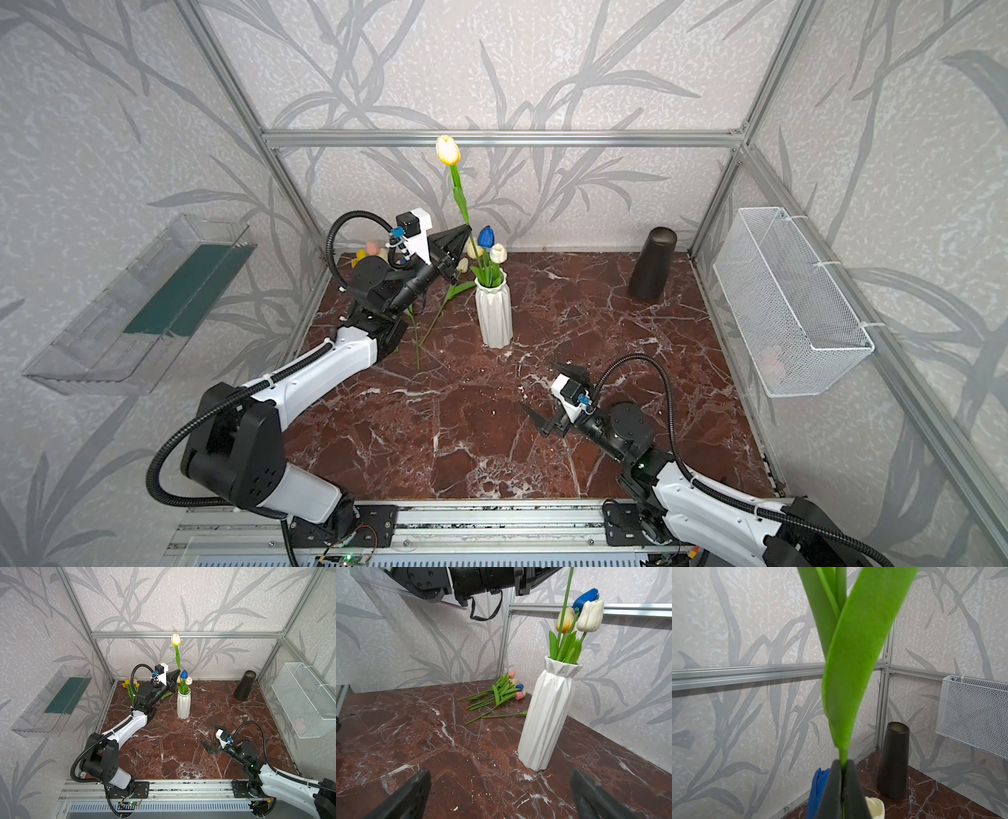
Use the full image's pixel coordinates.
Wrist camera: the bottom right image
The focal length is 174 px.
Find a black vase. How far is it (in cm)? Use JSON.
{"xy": [893, 760], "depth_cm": 54.6}
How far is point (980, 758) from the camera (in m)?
0.605
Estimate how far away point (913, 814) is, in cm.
51.4
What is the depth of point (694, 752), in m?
0.350
